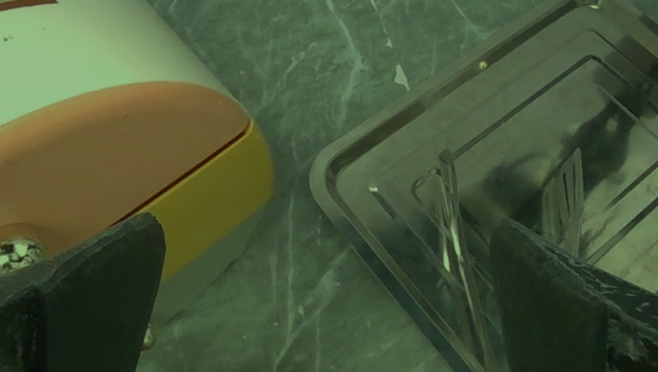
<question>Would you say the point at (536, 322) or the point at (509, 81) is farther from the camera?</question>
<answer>the point at (509, 81)</answer>
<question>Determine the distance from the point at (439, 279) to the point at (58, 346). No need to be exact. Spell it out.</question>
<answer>three hundred forty-eight millimetres</answer>
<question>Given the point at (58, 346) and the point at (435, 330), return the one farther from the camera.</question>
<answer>the point at (435, 330)</answer>
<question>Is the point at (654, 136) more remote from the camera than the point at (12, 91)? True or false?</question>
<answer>true</answer>
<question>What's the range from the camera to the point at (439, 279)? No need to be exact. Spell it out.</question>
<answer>four hundred twenty millimetres</answer>
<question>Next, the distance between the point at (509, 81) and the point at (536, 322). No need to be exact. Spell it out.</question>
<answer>four hundred ten millimetres</answer>
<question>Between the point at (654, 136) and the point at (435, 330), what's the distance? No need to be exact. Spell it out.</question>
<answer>two hundred fifty-one millimetres</answer>
